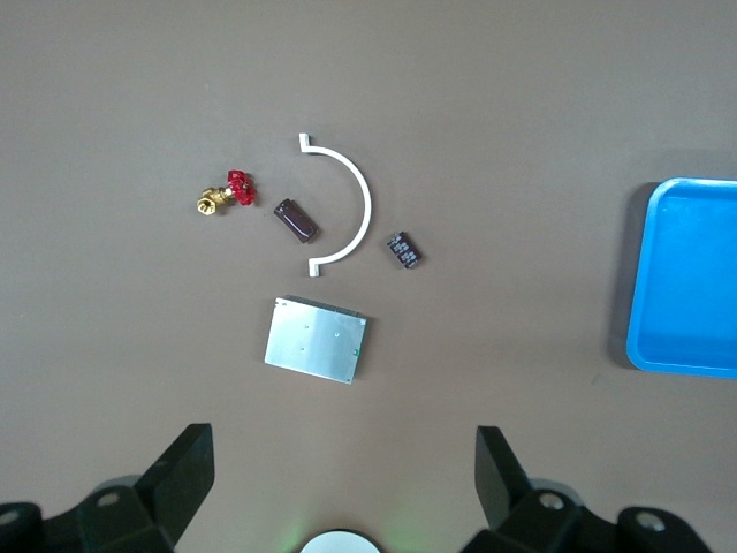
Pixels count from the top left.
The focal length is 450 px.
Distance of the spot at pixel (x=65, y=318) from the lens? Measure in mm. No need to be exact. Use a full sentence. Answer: The camera is separated from the spot at pixel (x=65, y=318) by 689mm.
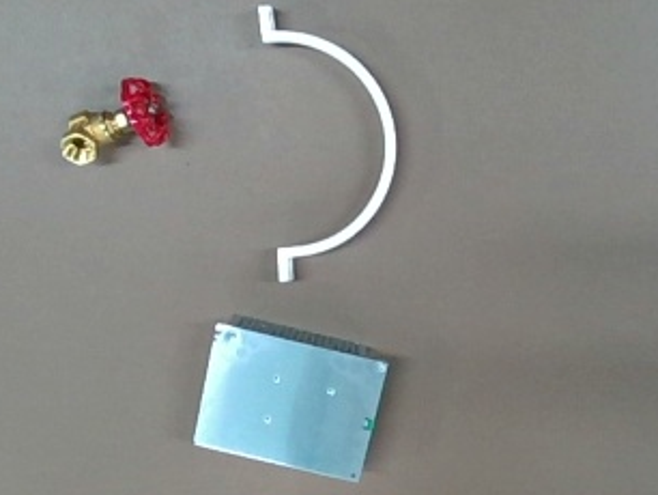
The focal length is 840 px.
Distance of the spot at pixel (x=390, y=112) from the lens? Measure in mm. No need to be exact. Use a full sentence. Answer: The camera is separated from the spot at pixel (x=390, y=112) by 599mm.
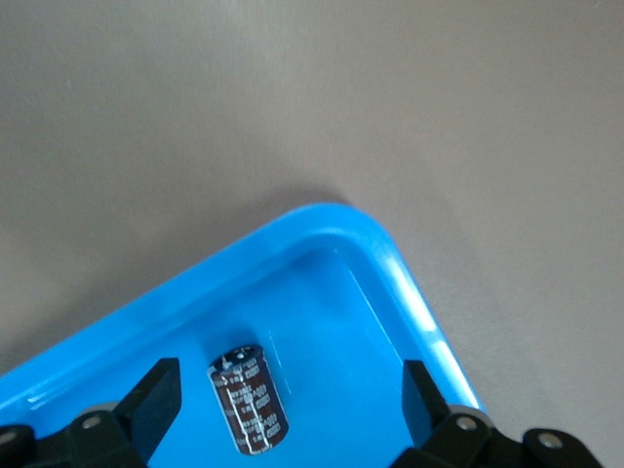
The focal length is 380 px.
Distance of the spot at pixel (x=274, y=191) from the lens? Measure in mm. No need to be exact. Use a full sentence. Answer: The camera is separated from the spot at pixel (x=274, y=191) by 199mm.
